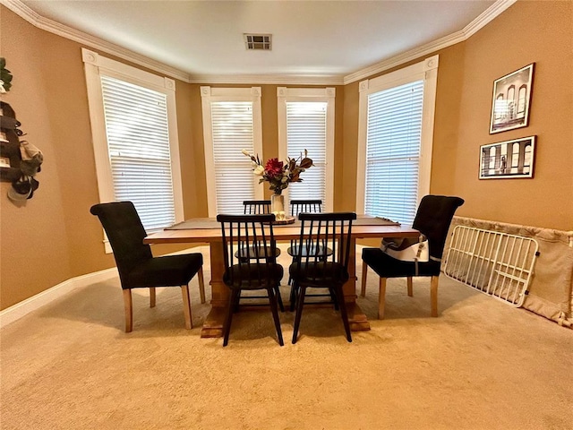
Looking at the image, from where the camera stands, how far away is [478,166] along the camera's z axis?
2.68 metres

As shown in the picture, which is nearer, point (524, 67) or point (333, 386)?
point (333, 386)

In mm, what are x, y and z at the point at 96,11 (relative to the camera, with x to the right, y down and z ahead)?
(-1836, -1965, 2320)

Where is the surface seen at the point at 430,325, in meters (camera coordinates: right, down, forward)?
(1.18, 0.90, 1.97)

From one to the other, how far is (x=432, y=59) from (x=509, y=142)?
4.84 ft

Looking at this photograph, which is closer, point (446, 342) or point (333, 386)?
point (333, 386)

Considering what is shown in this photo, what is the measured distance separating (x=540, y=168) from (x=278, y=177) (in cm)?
226

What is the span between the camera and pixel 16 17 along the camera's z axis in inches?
85.7

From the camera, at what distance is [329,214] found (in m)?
1.54

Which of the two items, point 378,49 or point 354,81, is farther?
point 354,81

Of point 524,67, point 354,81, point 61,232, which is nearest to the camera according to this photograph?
point 524,67

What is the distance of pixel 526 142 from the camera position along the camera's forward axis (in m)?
2.14

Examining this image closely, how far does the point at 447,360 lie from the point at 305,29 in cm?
330

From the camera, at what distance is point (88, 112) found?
276 cm

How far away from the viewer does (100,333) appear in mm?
1923

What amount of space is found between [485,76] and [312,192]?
2.58 m

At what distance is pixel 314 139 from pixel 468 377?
3.53 m

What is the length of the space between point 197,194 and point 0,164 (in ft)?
7.40

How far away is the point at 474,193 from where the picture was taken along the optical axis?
274 centimetres

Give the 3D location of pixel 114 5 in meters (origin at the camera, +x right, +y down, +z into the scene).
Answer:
(-1.62, -1.96, 2.26)

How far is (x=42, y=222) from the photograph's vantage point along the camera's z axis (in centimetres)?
240

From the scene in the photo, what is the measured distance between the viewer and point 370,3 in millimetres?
2264

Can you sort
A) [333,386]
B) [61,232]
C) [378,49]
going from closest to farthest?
1. [333,386]
2. [61,232]
3. [378,49]
